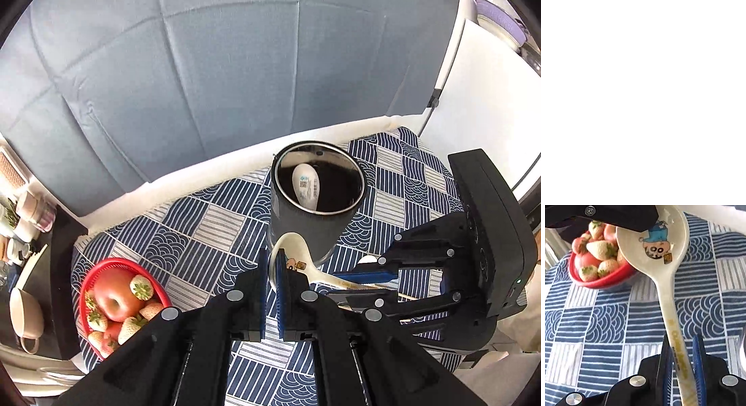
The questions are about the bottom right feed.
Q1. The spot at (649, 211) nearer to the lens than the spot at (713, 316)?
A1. Yes.

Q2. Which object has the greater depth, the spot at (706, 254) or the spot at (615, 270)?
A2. The spot at (706, 254).

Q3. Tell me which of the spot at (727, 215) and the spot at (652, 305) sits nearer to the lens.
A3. The spot at (652, 305).

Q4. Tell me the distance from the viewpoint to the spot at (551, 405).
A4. 28 cm.

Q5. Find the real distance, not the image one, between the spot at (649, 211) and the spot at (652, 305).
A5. 23 cm.

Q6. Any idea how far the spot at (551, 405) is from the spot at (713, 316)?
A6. 29 cm.

